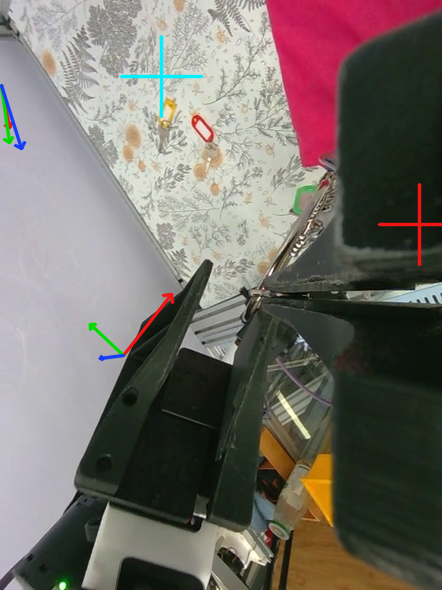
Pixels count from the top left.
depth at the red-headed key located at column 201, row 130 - 22.7 in
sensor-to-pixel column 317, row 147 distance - 18.2 in
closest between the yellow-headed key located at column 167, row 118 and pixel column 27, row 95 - the yellow-headed key located at column 167, row 118
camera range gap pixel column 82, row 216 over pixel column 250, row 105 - 9.7 in
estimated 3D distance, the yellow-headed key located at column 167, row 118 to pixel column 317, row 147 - 11.0 in
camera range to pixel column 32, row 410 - 23.9 in
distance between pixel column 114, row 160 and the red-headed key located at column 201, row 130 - 9.5 in
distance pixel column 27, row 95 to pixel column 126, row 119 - 10.7 in
